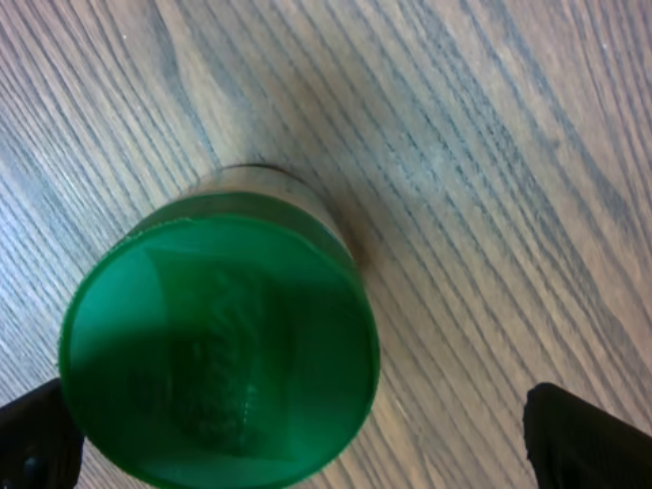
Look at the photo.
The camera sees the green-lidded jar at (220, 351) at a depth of 86 mm.
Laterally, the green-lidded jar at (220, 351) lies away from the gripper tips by 18 mm to the left.
